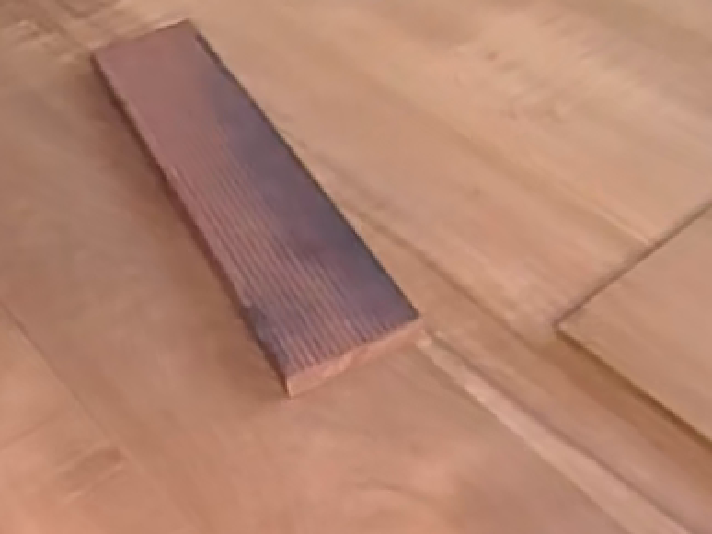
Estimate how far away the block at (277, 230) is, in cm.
75.7
